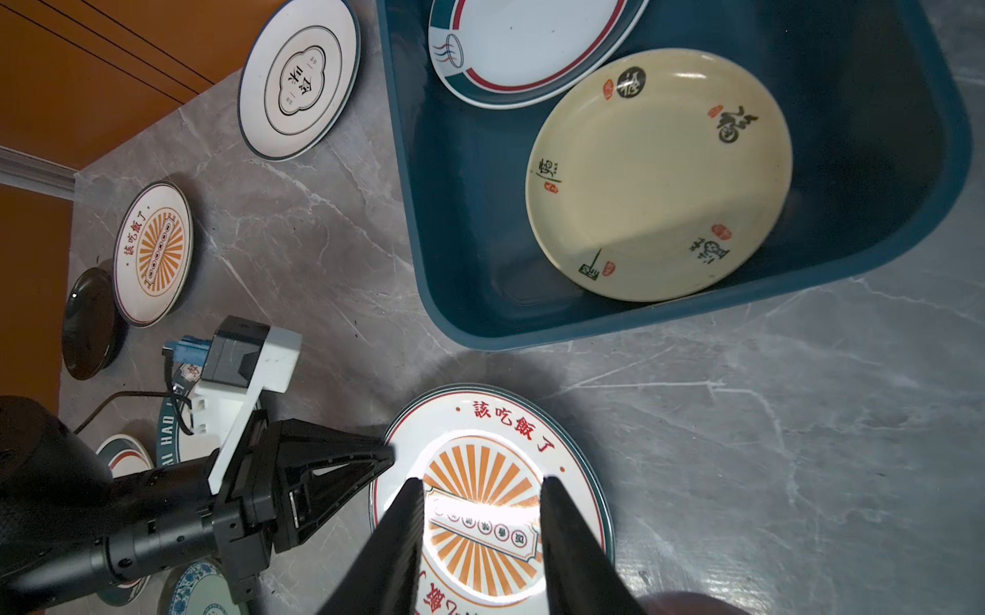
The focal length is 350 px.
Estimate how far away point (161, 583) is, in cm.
40.2
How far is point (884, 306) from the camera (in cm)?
18.8
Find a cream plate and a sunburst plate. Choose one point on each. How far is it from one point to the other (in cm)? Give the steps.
Cream plate: at (656, 175), depth ~ 23.2 cm
Sunburst plate: at (479, 425), depth ~ 25.3 cm
Gap in the image plane ~ 20.2 cm
Depth gap = 25.3 - 23.2 = 2.1 cm
Distance = sqrt(gap in the image plane**2 + depth gap**2) = sqrt(20.2**2 + 2.1**2) = 20.3 cm
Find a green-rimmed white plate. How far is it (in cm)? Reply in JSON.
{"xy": [528, 48], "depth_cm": 27.0}
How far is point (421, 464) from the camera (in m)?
0.272
